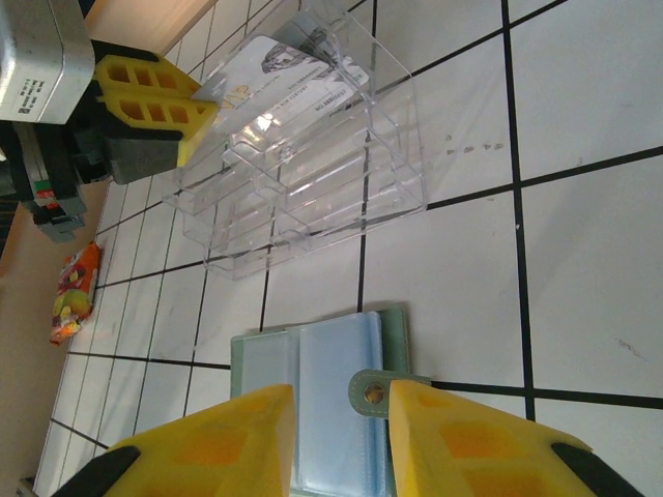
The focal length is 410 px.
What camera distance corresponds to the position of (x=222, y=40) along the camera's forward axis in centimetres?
52.9

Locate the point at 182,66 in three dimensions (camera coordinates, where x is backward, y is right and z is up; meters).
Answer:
(-0.610, -0.223, 0.280)

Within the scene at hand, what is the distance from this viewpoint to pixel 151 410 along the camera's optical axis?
0.412m

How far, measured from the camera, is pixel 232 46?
50.4 centimetres

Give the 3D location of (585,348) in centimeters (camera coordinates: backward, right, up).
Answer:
(-16.8, 10.6, -4.0)

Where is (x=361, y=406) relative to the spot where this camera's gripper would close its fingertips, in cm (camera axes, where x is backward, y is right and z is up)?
(-9.6, 1.2, -3.7)

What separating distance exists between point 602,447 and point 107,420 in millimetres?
509

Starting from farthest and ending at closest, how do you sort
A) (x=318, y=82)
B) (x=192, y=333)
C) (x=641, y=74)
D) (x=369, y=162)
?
(x=192, y=333) > (x=369, y=162) > (x=318, y=82) > (x=641, y=74)

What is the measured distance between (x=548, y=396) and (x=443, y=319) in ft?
0.197

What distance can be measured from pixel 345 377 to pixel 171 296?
283 millimetres

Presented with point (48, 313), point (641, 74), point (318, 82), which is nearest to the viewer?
point (641, 74)

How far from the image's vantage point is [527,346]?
0.184 meters

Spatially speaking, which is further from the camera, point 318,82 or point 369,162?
point 369,162

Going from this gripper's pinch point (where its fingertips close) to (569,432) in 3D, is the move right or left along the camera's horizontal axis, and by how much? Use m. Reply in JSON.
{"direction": "right", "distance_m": 0.095}

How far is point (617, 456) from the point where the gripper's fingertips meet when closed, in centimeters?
12.9

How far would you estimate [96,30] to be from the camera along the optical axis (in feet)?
2.298

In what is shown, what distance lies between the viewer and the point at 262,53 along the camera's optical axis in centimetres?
20.8

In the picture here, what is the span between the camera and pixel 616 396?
157 mm

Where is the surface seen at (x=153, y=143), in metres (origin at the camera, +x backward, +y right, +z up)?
(-0.198, -0.086, 0.053)

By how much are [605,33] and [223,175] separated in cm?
34.1

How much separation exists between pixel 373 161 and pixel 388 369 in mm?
139

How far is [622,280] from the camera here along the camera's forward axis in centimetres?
16.6

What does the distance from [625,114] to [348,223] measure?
16.2 cm

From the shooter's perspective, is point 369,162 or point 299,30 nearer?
point 299,30

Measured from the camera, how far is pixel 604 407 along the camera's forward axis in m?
0.159

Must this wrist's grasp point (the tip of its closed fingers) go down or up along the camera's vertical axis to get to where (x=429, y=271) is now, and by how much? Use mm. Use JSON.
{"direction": "up", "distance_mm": 24}
